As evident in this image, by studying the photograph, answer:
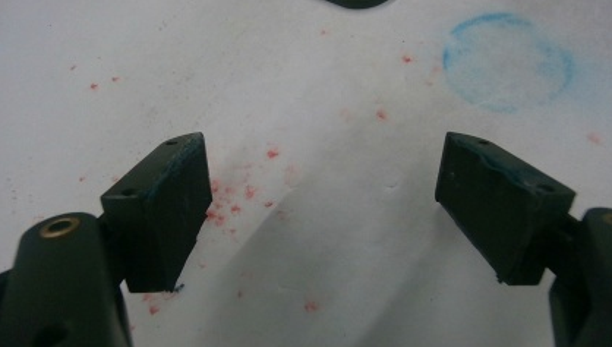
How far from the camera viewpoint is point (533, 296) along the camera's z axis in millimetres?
92

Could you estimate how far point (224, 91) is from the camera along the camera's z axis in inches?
5.72

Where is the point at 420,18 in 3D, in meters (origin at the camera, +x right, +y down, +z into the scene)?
(0.051, -0.069, 0.139)

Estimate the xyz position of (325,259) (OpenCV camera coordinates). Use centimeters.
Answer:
(0.7, 2.9, 10.7)

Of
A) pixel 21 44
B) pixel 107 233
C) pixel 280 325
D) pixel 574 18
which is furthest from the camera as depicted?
pixel 21 44

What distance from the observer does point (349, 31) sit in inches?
5.69

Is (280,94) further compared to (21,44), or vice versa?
(21,44)

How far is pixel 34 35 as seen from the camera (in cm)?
19.4

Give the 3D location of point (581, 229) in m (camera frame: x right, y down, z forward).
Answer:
(0.056, 0.011, 0.064)

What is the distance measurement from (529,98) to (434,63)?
0.04m

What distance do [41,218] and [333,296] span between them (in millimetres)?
129

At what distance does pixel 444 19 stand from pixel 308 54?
6.1 cm

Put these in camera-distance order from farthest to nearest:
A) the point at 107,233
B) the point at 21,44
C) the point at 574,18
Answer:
the point at 21,44, the point at 574,18, the point at 107,233

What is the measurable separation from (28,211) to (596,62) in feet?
0.78

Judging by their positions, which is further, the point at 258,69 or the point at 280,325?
the point at 258,69

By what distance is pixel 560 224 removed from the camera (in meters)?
0.07

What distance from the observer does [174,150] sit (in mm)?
88

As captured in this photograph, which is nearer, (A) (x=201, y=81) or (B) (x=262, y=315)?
(B) (x=262, y=315)

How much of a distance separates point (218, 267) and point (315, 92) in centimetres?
7.9

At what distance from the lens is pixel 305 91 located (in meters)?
0.14

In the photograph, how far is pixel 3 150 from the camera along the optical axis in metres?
0.16

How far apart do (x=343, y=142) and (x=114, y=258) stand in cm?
8.4

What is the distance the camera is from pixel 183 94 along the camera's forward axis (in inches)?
5.88
